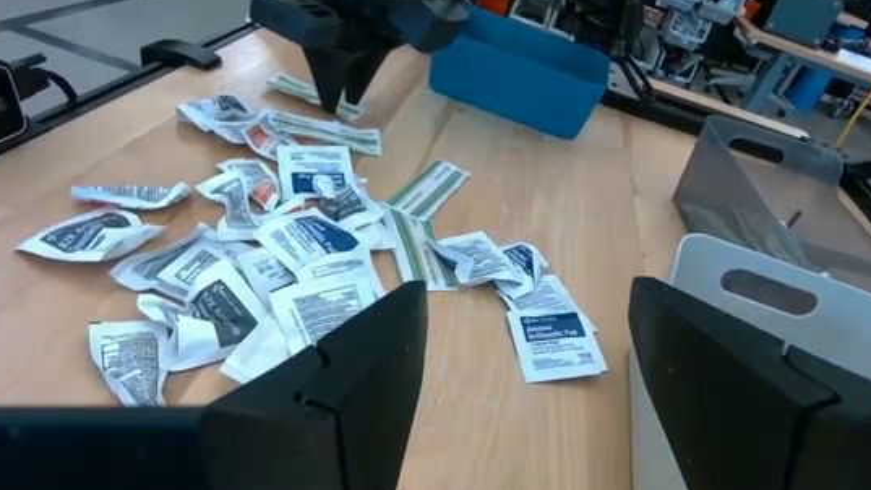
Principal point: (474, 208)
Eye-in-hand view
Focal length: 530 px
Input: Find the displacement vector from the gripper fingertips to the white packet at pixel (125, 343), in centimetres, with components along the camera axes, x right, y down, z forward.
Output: (-17.3, 4.4, 13.0)
